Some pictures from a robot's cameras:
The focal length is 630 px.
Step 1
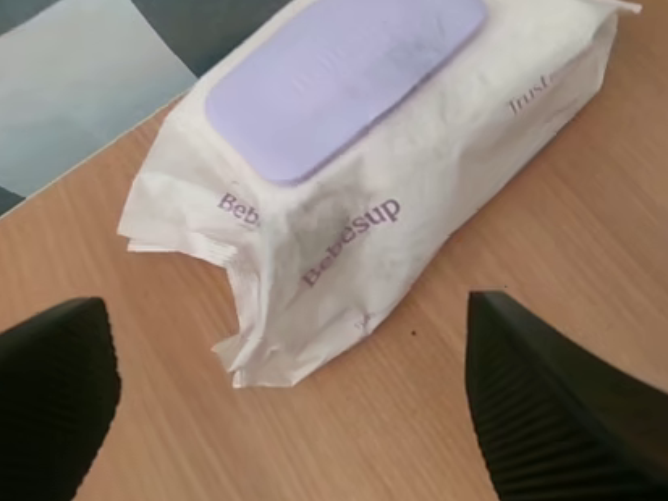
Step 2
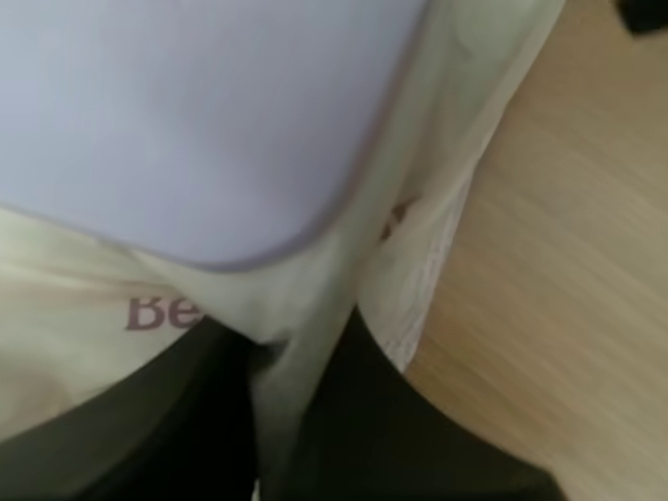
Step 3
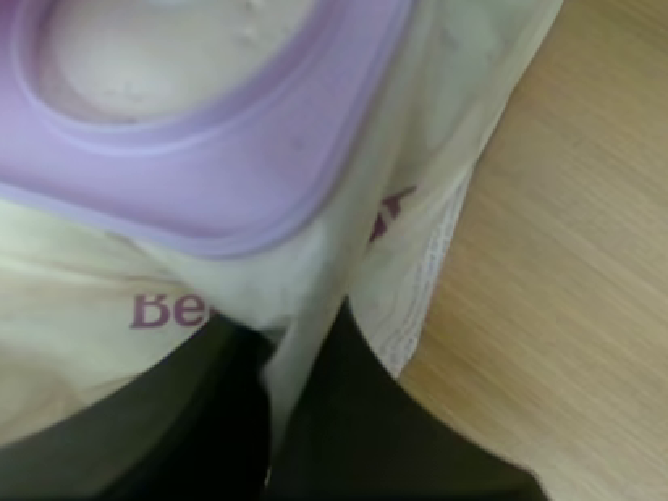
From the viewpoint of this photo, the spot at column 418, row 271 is 150 mm away.
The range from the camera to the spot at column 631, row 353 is 139 mm.
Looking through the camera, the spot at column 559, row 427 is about 134 mm away.
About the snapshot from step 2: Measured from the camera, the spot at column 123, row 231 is 105 mm away.
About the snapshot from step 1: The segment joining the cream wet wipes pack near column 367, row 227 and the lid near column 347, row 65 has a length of 62 mm.
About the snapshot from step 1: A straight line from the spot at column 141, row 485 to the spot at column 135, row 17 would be 226 mm long.
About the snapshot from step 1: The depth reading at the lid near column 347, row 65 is 236 mm.
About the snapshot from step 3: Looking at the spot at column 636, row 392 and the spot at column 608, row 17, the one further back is the spot at column 608, row 17.
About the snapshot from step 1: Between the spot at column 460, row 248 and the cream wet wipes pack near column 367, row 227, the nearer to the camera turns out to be the cream wet wipes pack near column 367, row 227.
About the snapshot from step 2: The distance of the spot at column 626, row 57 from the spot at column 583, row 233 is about 56 mm.
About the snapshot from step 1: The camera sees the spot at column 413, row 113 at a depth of 230 mm.
